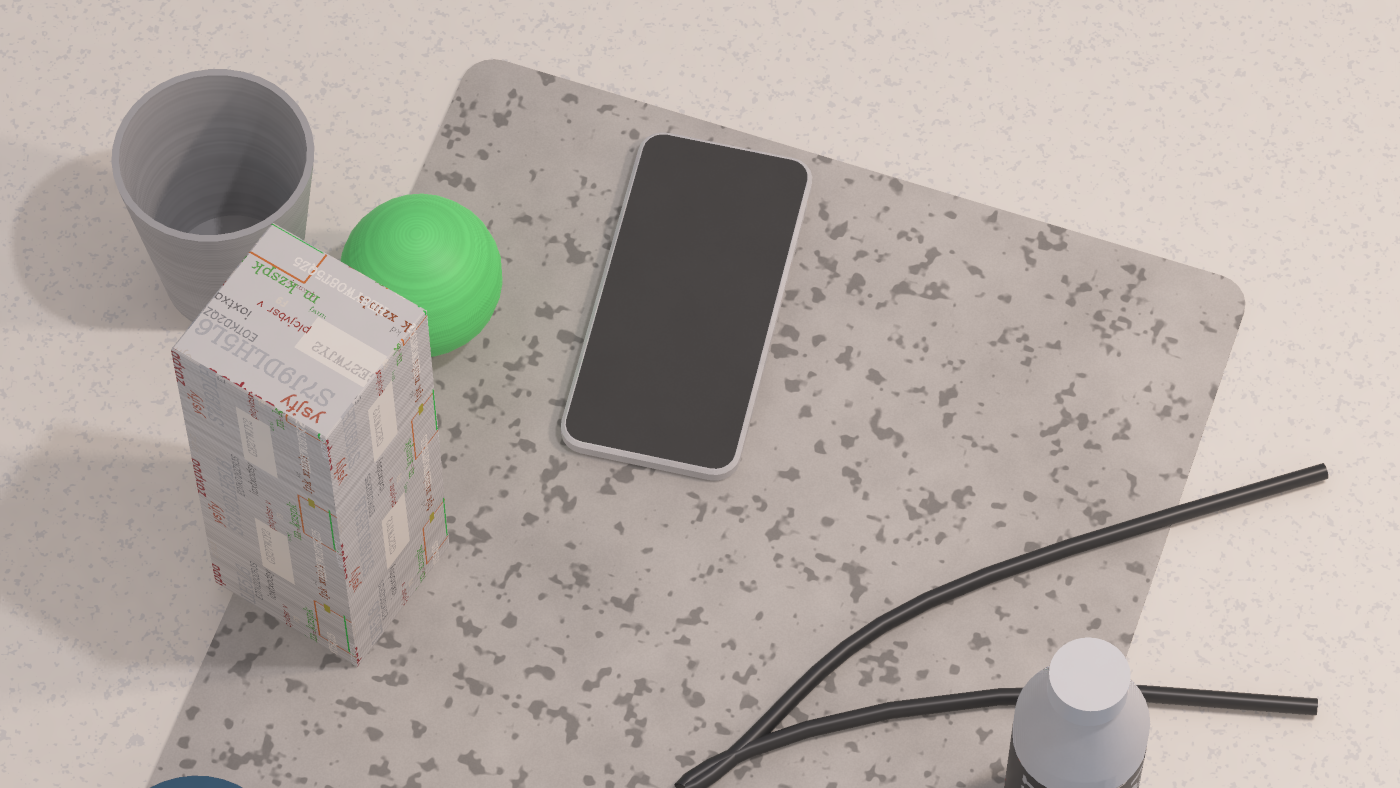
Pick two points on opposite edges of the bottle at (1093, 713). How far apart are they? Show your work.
Physical size ≈ 4.9 cm
Edge pixels: (1015, 713), (1148, 713)
Size in pixels = 1148 − 1015 = 133 px
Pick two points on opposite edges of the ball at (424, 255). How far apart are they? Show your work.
Physical size ≈ 6.4 cm
Edge pixels: (378, 206), (487, 321)
Size in pixels = √((487 − 378)² + (321 − 206)²) = 158 px
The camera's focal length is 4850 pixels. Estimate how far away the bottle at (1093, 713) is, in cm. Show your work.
Depth = focal length × physical size ÷ size in pixels = 4850 × 4.9 ÷ 133 = 178.7 cm
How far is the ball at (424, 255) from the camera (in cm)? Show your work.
Depth = focal length × physical size ÷ size in pixels = 4850 × 6.4 ÷ 158 = 196.5 cm
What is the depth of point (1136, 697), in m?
1.810
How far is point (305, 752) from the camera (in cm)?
191.1
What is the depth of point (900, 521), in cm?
196.0
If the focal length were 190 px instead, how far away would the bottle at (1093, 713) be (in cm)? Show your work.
Depth = focal length × physical size ÷ size in pixels = 190 × 4.9 ÷ 133 = 7.0 cm
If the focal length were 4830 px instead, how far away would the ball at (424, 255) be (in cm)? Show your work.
Depth = focal length × physical size ÷ size in pixels = 4830 × 6.4 ÷ 158 = 195.6 cm
